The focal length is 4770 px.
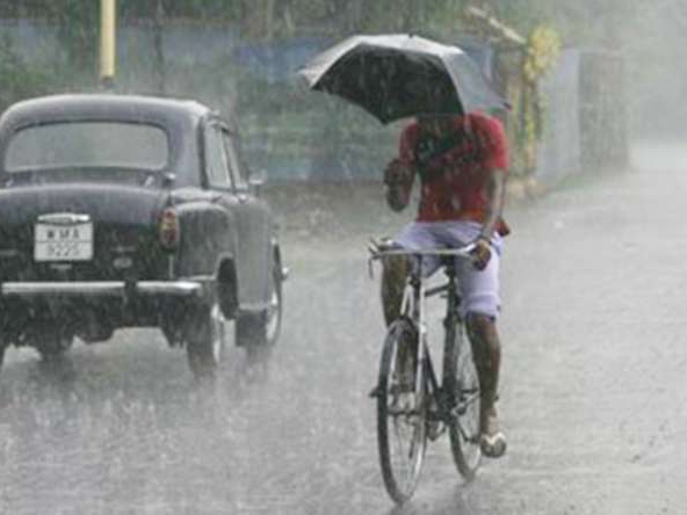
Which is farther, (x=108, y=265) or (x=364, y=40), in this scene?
(x=108, y=265)

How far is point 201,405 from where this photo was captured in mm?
26197

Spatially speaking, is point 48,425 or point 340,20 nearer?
point 48,425

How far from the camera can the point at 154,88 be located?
71.9 meters

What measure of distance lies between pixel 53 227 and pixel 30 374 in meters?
2.51

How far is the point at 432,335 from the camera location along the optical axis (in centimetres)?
3319

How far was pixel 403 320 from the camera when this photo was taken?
19.2 meters

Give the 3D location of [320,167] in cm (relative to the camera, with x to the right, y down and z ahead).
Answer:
(-33, -132, 7012)

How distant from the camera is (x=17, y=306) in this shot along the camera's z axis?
90.8 ft

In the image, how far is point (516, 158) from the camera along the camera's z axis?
238 feet

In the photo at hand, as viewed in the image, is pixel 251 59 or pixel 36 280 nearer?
pixel 36 280

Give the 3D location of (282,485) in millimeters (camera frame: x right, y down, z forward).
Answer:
(-259, 969, 20248)

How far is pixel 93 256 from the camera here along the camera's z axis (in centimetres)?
2763

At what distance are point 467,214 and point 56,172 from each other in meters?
9.01

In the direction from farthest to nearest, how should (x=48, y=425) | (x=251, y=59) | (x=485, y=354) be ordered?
1. (x=251, y=59)
2. (x=48, y=425)
3. (x=485, y=354)

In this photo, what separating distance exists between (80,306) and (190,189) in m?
1.46

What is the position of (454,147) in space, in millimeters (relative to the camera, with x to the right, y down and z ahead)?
(469, -464, 20161)

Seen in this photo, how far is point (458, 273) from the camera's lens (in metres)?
20.0

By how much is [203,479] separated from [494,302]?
1.58 meters

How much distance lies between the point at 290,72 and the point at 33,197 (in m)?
42.7

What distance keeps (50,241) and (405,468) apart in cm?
866

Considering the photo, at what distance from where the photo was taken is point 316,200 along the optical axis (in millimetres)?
68062

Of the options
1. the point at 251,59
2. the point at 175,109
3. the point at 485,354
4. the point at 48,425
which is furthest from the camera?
the point at 251,59
